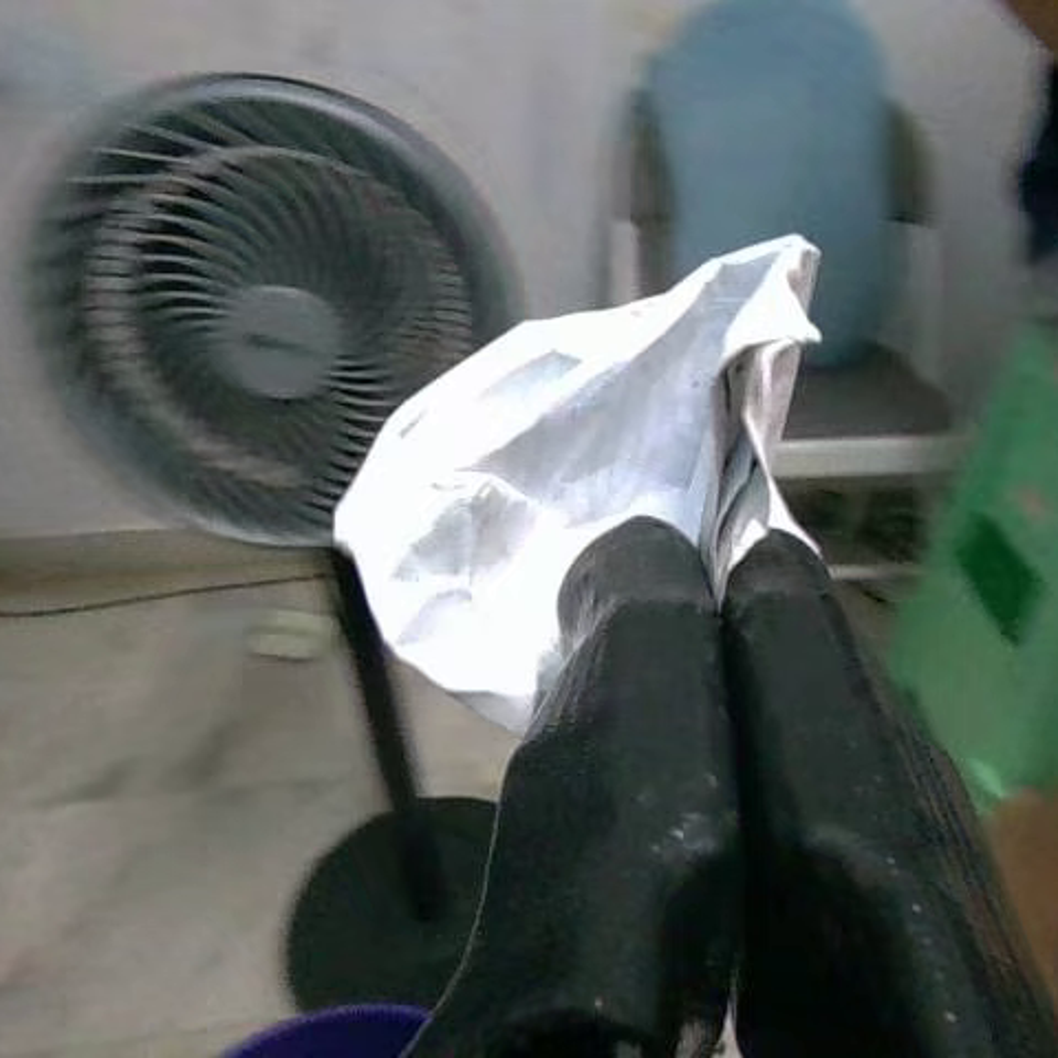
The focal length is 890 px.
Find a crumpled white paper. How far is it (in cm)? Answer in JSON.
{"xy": [589, 452], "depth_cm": 11.9}
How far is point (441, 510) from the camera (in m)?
0.116
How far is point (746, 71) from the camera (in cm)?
104.0
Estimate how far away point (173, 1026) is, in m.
0.812
